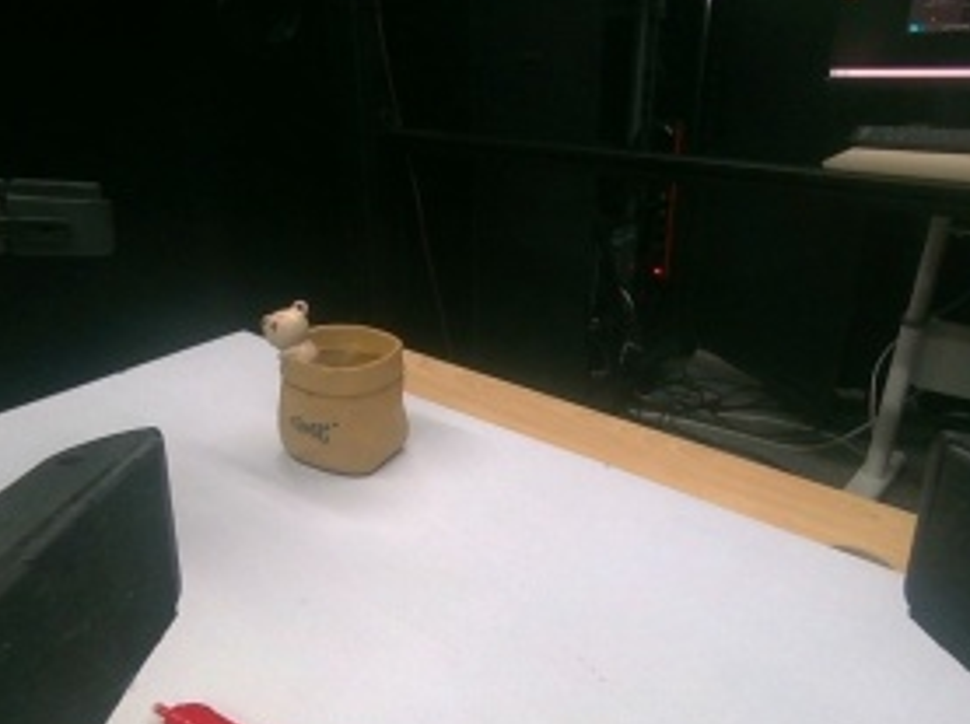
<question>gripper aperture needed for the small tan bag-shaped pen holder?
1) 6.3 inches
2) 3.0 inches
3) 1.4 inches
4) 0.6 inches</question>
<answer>2) 3.0 inches</answer>
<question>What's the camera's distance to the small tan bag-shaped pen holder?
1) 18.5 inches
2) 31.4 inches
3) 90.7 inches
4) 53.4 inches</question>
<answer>1) 18.5 inches</answer>
